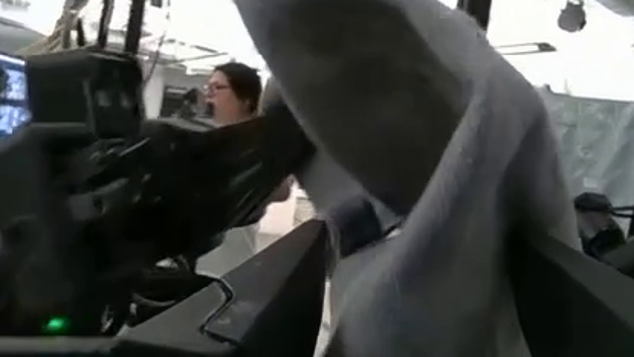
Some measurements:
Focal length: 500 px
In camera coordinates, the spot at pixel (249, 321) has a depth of 6.5 cm.
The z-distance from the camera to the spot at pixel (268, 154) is 24.0 cm.
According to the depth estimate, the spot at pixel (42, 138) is 18.9 cm from the camera.
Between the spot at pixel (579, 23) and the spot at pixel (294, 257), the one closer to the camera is the spot at pixel (294, 257).
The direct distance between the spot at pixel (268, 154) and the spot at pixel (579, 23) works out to 428.6 cm.
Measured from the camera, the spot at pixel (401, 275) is 8.8 cm away.
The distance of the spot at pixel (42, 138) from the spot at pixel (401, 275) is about 15.4 cm.
